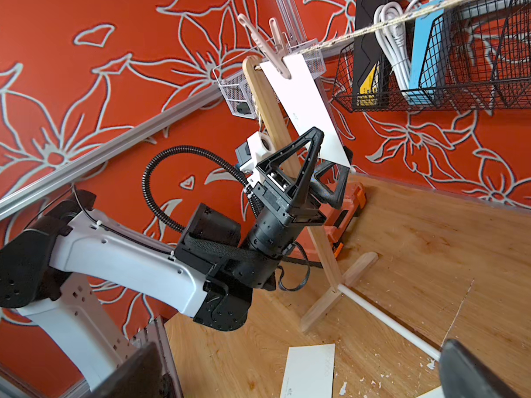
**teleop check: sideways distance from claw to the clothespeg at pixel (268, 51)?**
For the clothespeg at pixel (268, 51): 0.039 m to the left.

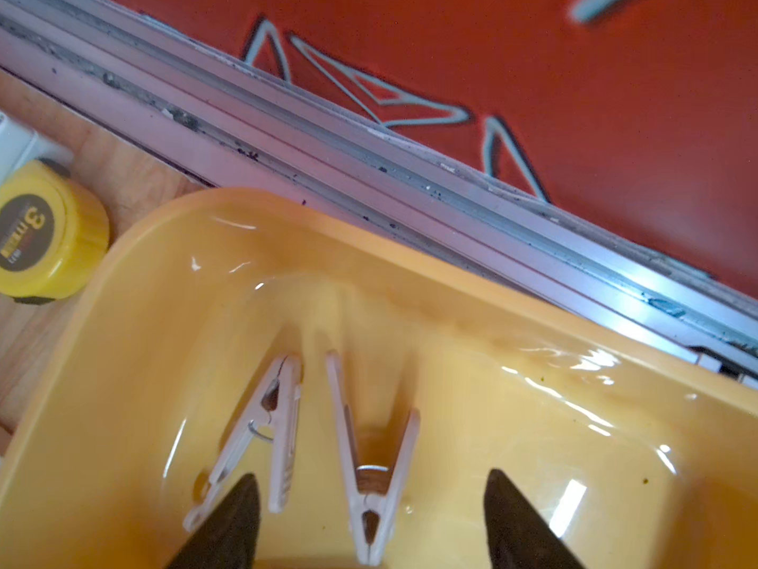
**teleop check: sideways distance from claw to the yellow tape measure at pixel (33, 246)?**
For the yellow tape measure at pixel (33, 246): 0.160 m to the left.

